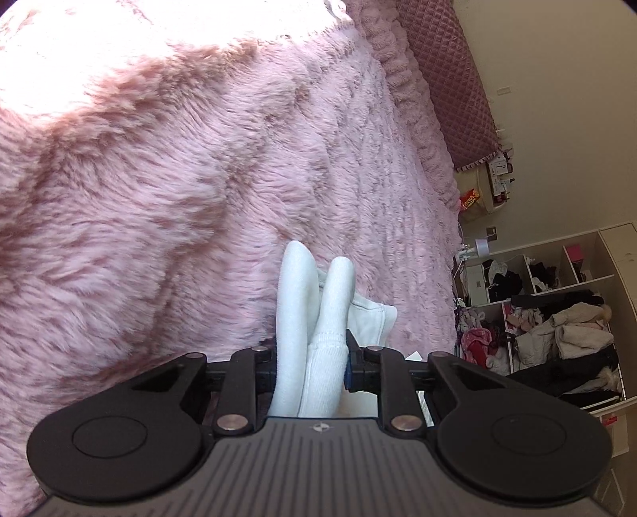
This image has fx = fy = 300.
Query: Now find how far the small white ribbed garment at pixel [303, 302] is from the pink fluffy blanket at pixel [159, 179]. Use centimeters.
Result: roughly 7.5 centimeters
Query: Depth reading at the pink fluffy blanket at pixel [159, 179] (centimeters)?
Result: roughly 9.7 centimeters
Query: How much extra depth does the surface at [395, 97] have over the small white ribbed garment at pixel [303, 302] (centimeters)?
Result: roughly 92.2 centimeters
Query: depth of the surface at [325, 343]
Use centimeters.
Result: roughly 11.6 centimeters
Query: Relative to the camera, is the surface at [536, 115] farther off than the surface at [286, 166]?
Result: yes
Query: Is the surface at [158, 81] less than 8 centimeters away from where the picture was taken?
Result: no
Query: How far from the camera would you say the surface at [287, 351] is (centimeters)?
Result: roughly 10.7 centimeters
